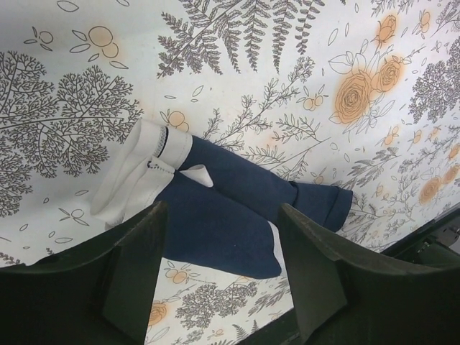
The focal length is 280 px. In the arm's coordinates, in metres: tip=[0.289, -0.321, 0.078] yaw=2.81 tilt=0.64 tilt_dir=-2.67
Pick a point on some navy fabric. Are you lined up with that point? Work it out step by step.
Navy fabric: at (249, 185)
Where the gripper would land if lowered vertically: (189, 175)
Error right in the picture ≈ 0.046 m
Error up in the picture ≈ -0.017 m
Picture right, in the arm's axes = (cos(yaw), sin(yaw)) = (cos(2.81), sin(2.81)) = (-0.946, 0.326)
Picture up, in the arm's axes = (-sin(yaw), cos(yaw)) = (-0.326, -0.946)
Move = error right × picture right + error up × picture up = 0.046 × (-0.946, 0.326) + (-0.017) × (-0.326, -0.946) = (-0.038, 0.031) m
Target = tip + move = (0.289, -0.321) + (-0.038, 0.031) = (0.251, -0.290) m
Length of the move = √((-0.038)² + 0.031²) = 0.049 m
Lined up (within 0.02 m)? 0.049 ≥ 0.02, so no
